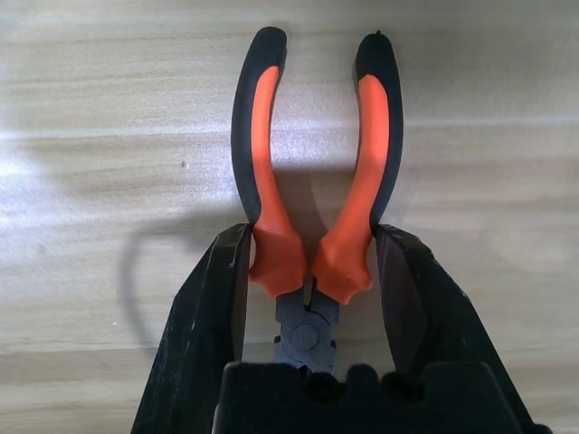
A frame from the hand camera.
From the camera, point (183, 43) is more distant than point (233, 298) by 4.8 cm.
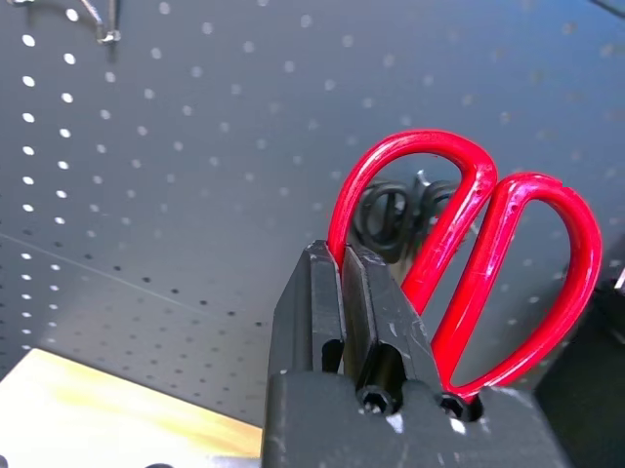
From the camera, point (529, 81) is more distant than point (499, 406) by 13.5 cm.
